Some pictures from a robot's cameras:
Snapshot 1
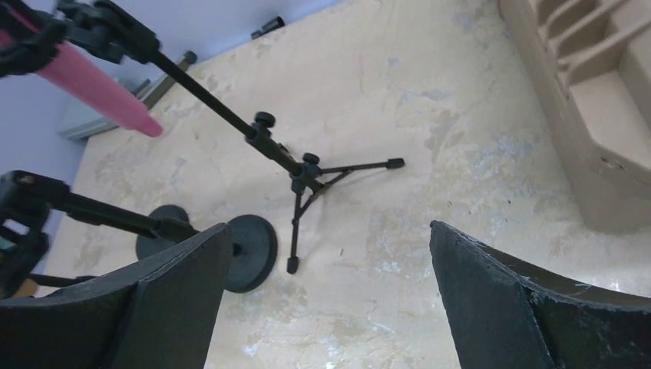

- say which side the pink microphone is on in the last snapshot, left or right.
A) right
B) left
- B) left
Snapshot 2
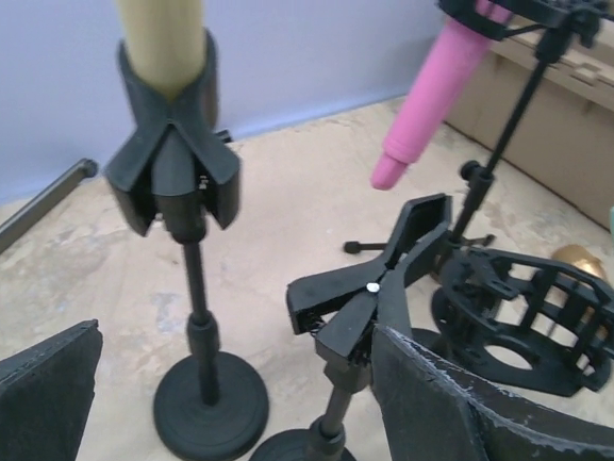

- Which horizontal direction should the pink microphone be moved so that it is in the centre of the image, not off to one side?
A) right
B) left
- B) left
